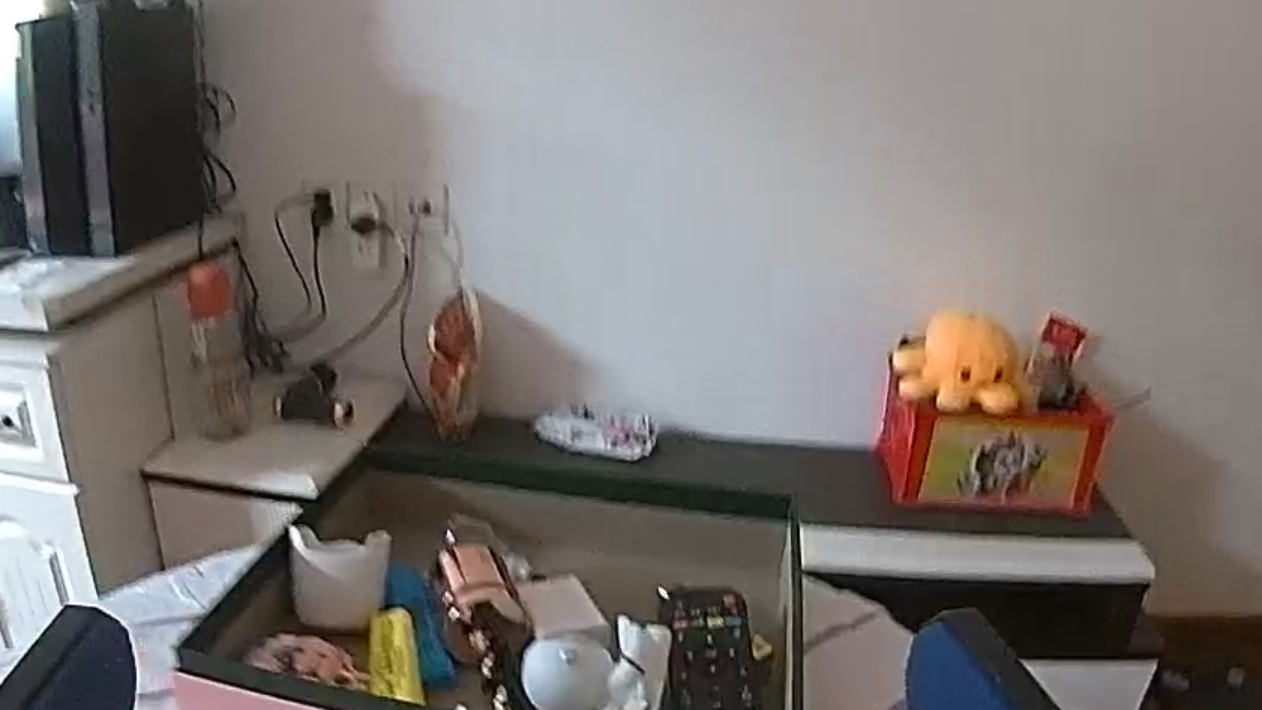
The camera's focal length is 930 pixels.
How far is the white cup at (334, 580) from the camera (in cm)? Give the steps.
Actual span ≈ 5.0 cm
Opposite edges: (291, 579), (384, 583)
Apparent span = √((384 − 291)² + (583 − 579)²) = 93 px
Distance from the camera = focal length × actual span ÷ apparent span = 930 × 5.0 ÷ 93 = 50.0 cm
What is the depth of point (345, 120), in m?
1.461
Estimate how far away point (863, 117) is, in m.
1.300
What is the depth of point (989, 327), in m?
1.186
